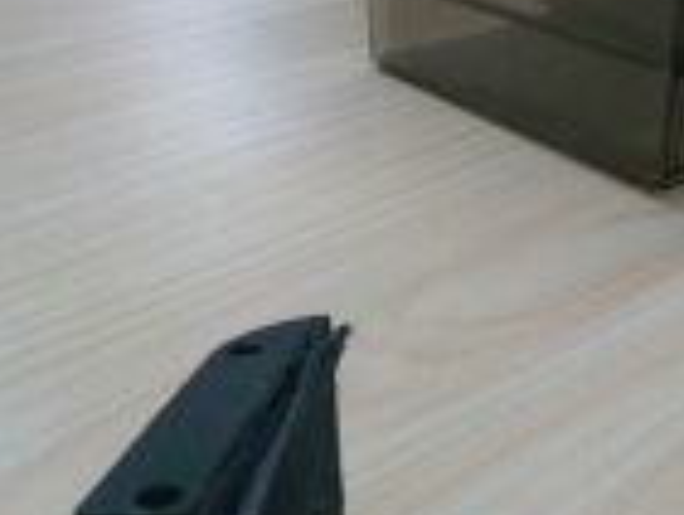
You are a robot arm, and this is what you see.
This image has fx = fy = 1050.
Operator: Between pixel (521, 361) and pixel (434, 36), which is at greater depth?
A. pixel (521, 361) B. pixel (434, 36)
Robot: B
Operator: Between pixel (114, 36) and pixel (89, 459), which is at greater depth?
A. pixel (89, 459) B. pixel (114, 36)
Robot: B
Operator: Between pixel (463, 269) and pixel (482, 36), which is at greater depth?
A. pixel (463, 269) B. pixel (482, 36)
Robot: B
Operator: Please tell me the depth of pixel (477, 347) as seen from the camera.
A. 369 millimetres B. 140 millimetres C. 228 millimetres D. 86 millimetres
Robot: C
